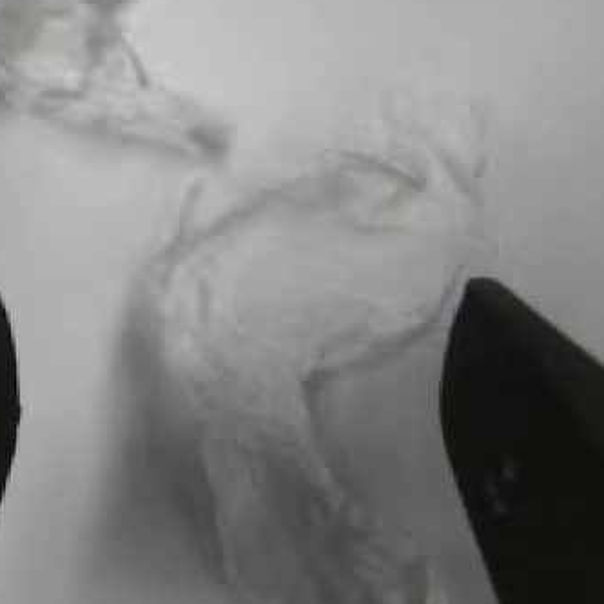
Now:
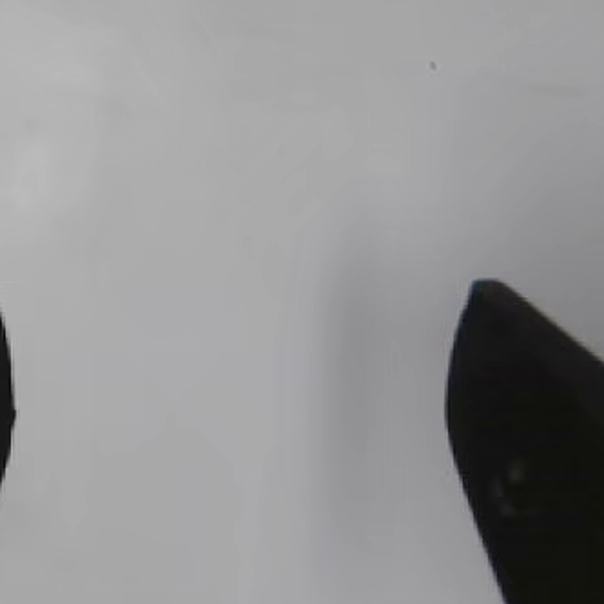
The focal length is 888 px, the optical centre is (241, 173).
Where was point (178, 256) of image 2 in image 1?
out of view
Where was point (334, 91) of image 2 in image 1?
out of view
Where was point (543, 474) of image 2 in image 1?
on the gripper
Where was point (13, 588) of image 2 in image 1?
out of view
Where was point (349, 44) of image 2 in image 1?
out of view
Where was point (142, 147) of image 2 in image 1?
out of view
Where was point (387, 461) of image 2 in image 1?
out of view
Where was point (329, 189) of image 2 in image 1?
out of view
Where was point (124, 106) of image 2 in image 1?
out of view
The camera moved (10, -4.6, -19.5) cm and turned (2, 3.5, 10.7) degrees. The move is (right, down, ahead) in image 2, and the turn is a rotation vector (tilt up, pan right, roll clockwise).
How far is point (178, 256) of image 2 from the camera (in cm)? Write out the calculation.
Same point in image 1: out of view, so can't triangulate
Depth by eye ≈ 29.2 cm
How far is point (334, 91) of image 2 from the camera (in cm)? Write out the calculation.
Same point in image 1: out of view, so can't triangulate
Depth by eye ≈ 29.6 cm
